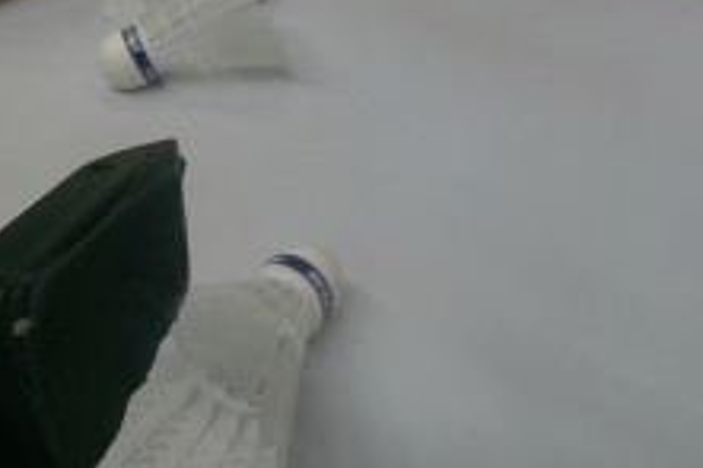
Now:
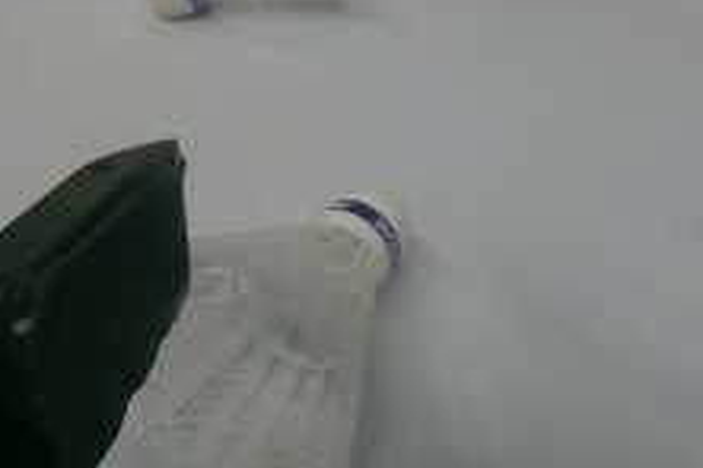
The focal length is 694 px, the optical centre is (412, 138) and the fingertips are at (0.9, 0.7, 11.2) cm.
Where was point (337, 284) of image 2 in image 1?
[273, 333]
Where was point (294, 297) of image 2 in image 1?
[235, 347]
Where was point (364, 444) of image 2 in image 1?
out of view
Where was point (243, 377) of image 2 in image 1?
[187, 425]
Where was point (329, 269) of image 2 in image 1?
[266, 319]
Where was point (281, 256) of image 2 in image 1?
[216, 307]
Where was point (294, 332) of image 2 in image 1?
[235, 380]
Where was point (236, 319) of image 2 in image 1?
[181, 371]
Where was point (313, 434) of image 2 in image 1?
out of view
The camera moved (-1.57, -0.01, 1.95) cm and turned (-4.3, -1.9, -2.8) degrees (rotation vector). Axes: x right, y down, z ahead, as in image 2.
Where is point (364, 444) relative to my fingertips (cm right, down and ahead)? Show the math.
In image 1: out of view, so can't triangulate
Estimated depth ≈ 16.9 cm
Right of the camera = (x - centre x) · depth / focal length = (364 - 412) · 16.9 / 694 = -1.2 cm
Down from the camera = (y - centre y) · depth / focal length = (444 - 138) · 16.9 / 694 = 7.5 cm
From the fingertips = (right, down, depth) - fingertips = (-1.2, 7.5, 16.9) - (0.9, 0.7, 11.2) = (-2.1, 6.8, 5.7) cm
Between the fingers? no
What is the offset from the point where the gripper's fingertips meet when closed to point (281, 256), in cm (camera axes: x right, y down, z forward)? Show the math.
In image 1: (216, 307)
Lens distortion: small
With the camera's turn undone = (216, 307) rotated by (4.3, 1.9, 2.8) degrees = (237, 243)
Disparity in x = 237 - 281 = -44 px
Pixels from centre = 237 - 412 = -175 px
Depth = (focal length · move right - pixels from centre · move ahead) / disparity = (694 · (-1.57) - (-175) · 1.95) / (-44) = (-1089.58 - (-341.25)) / (-44) = -748.33 / (-44) = 17.0 cm
Right of the camera = (x - centre x) · depth / focal length = (281 - 412) · 17.0 / 694 = -3.2 cm
Down from the camera = (y - centre y) · depth / focal length = (256 - 138) · 17.0 / 694 = 2.9 cm
From the fingertips = (right, down, depth) - fingertips = (-3.2, 2.9, 17.0) - (0.9, 0.7, 11.2) = (-4.1, 2.2, 5.8) cm
Between the fingers? no
